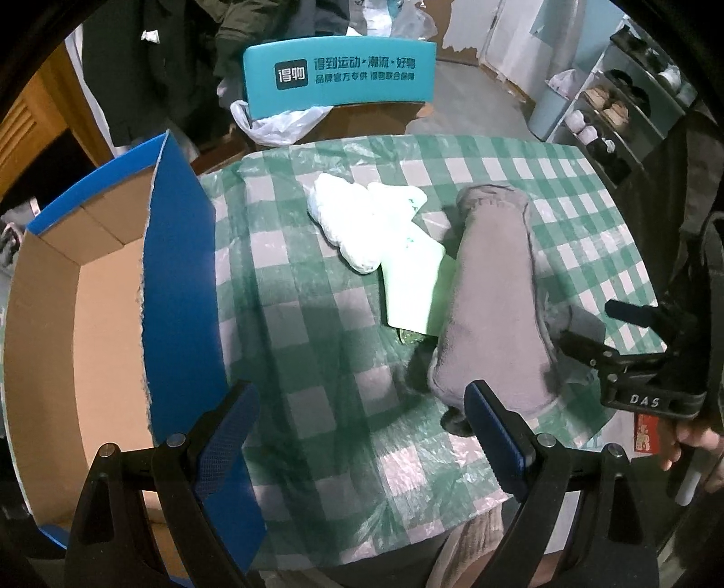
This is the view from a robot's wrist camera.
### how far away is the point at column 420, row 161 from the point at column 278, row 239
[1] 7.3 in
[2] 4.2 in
1

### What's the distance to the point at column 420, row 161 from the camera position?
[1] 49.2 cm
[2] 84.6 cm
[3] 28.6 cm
3

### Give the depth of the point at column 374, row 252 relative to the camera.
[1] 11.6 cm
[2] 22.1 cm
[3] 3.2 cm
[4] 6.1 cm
2

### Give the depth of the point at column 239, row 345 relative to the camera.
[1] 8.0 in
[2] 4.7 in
1

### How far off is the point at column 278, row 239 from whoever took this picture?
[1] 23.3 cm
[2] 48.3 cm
1

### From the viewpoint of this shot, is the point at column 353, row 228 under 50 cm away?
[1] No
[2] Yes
2

